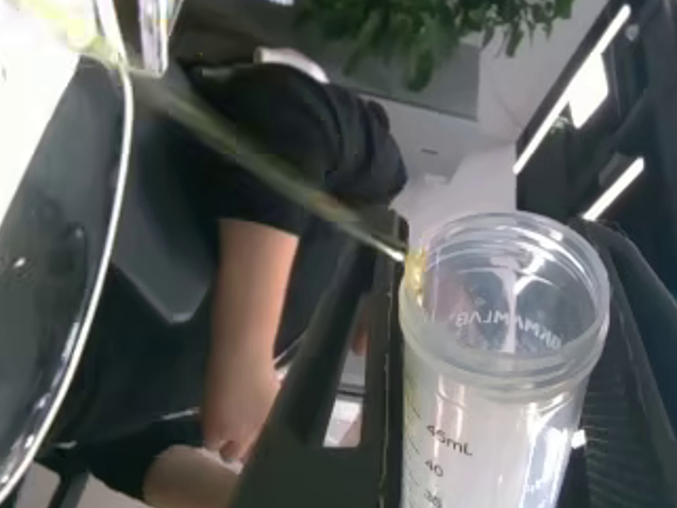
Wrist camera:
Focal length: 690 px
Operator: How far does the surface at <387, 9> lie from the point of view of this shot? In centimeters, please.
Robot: 292.7 centimeters.
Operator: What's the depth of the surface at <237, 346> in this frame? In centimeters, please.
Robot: 68.5 centimeters.
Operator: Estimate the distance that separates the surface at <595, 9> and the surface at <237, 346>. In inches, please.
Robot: 130.0 inches.
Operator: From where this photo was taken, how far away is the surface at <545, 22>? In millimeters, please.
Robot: 3178 millimeters.
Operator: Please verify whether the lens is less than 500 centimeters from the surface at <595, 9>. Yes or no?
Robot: Yes.
